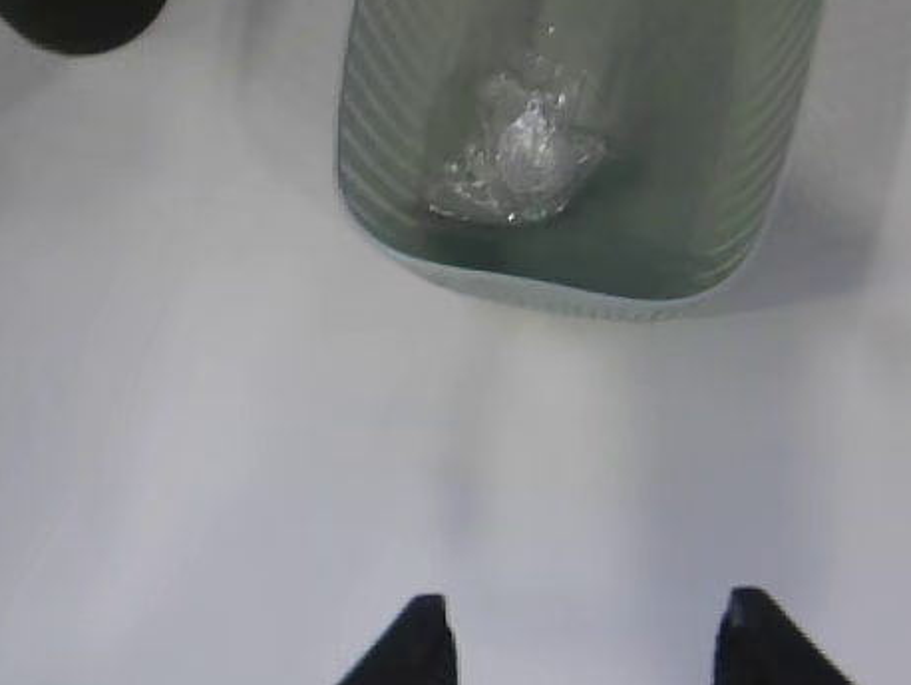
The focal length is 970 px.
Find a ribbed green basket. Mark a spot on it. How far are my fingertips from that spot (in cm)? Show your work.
Where the fingertips would meet: at (581, 618), depth ≈ 12.1 cm
Ribbed green basket: at (695, 62), depth ≈ 42.0 cm
Ahead = object depth - fingertip depth = 42.0 - 12.1 = 29.9 cm
Right of the fingertips ≈ 4.6 cm
Down from the fingertips ≈ -17.6 cm
Total distance = sqrt(ahead^2 + right^2 + down^2) = sqrt(29.9^2 + 4.6^2 + (-17.6)^2) = 35.0 cm
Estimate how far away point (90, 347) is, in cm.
41.2
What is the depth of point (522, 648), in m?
0.399
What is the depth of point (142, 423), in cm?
40.9
